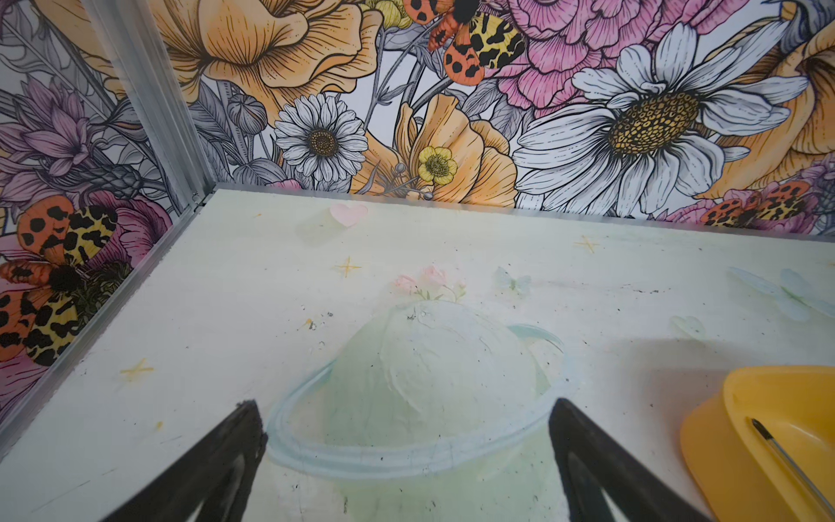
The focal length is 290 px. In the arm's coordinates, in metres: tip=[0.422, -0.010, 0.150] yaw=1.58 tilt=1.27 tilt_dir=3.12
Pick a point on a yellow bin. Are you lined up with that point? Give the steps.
Yellow bin: pixel (752, 488)
Where the gripper would land if it went straight down: (391, 498)
Offset right in the image ≈ 0.216 m
Offset up in the image ≈ 0.000 m
Image right, in the arm's axes = (cos(yaw), sin(yaw)) = (cos(1.58), sin(1.58)) = (-0.009, 1.000)
Image up, in the arm's axes = (-sin(yaw), cos(yaw)) = (-1.000, -0.009)
Move = offset right × image right + offset up × image up = 0.216 × (-0.009, 1.000) + 0.000 × (-1.000, -0.009) = (-0.002, 0.216) m
New position = tip + move = (0.422, -0.010) + (-0.002, 0.216) = (0.420, 0.206) m
Length of the move = √((-0.002)² + 0.216²) = 0.216 m
Lined up (within 0.02 m)? 0.216 ≥ 0.02, so no
